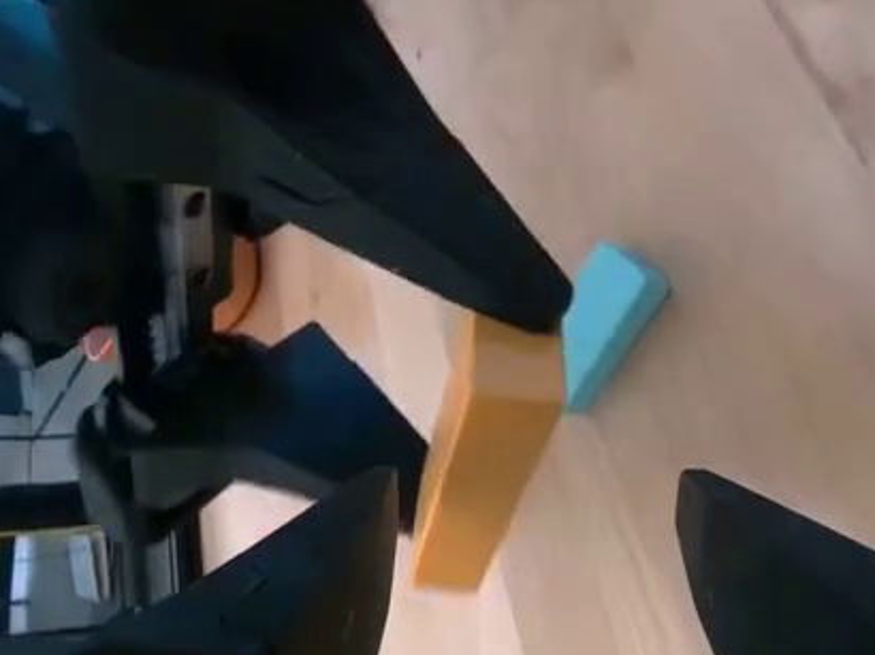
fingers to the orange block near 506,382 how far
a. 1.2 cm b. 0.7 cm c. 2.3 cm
c. 2.3 cm

